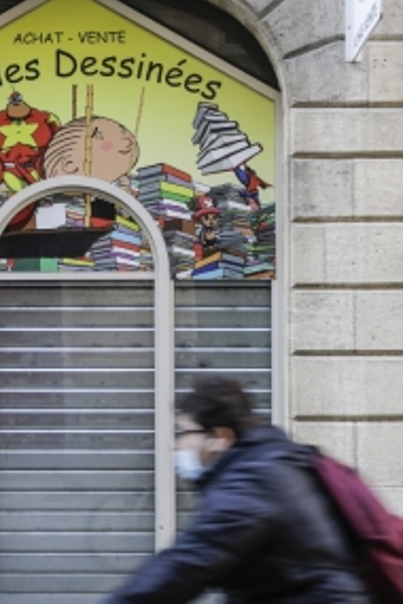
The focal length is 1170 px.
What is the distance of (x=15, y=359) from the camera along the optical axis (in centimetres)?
787

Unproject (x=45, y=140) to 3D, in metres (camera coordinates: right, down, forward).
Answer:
(-1.05, -1.08, 7.87)

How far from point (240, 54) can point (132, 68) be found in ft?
2.42

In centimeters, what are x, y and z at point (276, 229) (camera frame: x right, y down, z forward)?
(50, -48, 776)

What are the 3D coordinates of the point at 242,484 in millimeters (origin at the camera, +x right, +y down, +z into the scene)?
(120, 527, 3363)

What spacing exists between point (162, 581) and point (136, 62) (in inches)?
205

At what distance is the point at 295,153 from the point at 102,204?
1.37m

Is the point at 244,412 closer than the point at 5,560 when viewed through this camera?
Yes

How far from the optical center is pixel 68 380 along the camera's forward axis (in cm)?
787

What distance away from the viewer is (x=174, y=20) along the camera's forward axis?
26.0 ft

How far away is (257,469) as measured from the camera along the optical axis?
3389 mm

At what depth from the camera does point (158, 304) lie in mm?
7796

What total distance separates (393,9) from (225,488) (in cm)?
485

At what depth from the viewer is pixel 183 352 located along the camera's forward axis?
7836mm

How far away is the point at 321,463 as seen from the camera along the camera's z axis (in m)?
3.52

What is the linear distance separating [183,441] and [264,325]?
4.21 meters

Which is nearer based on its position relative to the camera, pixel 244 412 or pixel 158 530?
pixel 244 412

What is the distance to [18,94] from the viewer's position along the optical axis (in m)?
7.90

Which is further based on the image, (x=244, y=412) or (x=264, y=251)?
(x=264, y=251)

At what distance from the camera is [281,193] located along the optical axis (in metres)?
7.73

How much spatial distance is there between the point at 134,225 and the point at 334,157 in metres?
1.42
